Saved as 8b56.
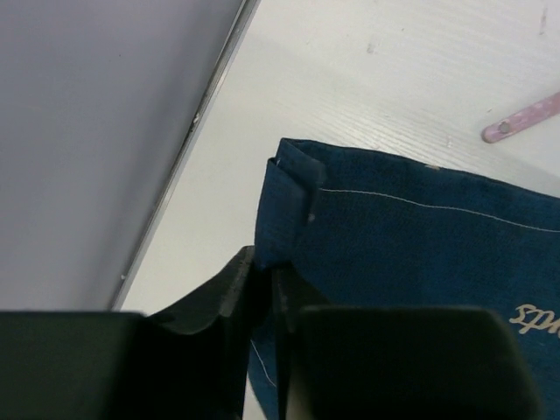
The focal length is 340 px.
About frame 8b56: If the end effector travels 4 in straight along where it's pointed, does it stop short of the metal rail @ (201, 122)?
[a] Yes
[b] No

a

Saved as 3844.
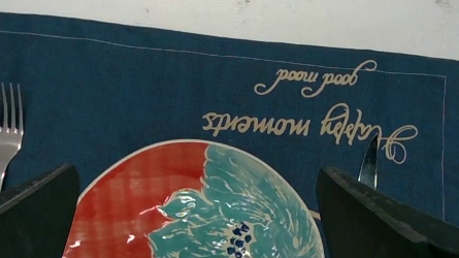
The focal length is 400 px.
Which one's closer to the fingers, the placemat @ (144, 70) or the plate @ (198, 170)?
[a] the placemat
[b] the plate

b

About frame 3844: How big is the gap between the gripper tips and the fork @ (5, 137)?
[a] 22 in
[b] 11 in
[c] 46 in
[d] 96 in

b

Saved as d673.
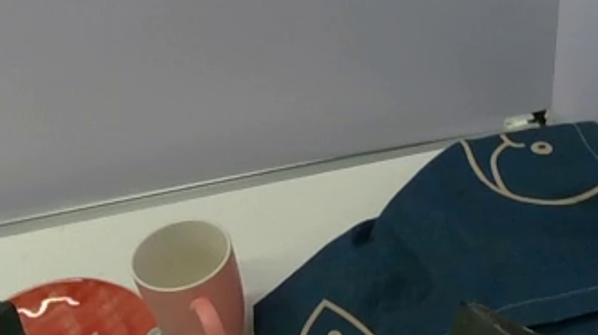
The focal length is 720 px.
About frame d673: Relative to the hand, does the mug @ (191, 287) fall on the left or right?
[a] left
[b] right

a

